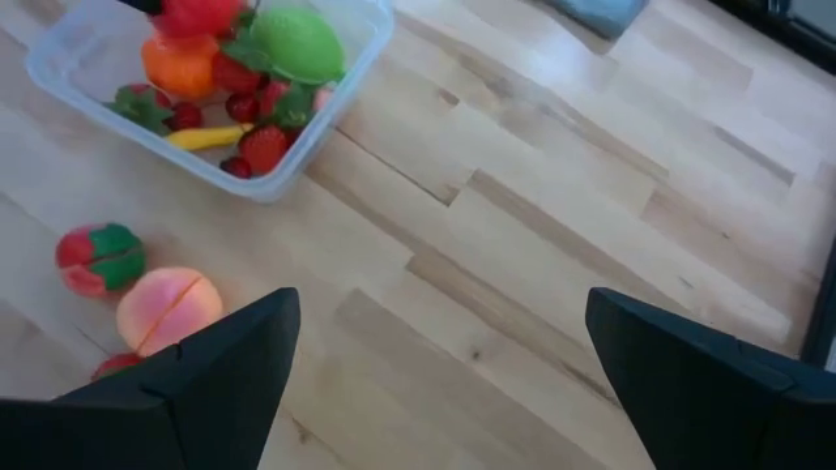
For the green ball at column 294, row 34 to stay on its side of the gripper but get farther away, must it move right or left in the camera's view?

Left

Should someone behind the camera, looking the same way, grab the red-and-green fruit at column 99, row 255 with their left or right hand to avoid reaching across their body?

Left

From the viewpoint of someone standing in front of the camera but facing away from the lens, on which side, right or left, does the strawberry at column 263, row 144 sit relative to the red-and-green fruit at column 99, row 255?

Right

